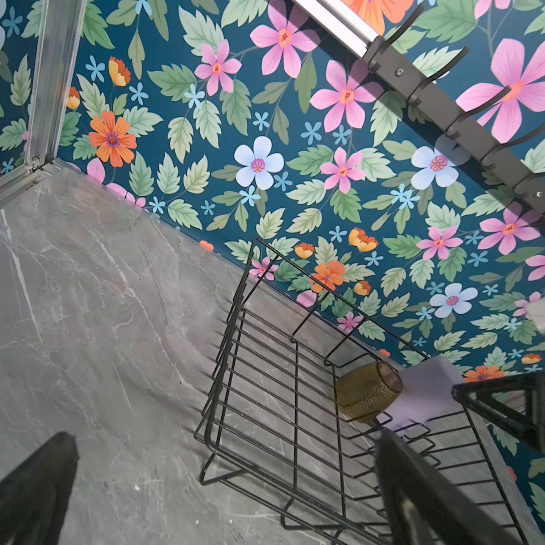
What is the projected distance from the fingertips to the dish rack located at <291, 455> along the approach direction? Approximately 20.6 centimeters
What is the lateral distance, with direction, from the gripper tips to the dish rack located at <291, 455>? 9.1 centimeters right
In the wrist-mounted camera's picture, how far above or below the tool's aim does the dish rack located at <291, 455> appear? 30.3 centimeters down
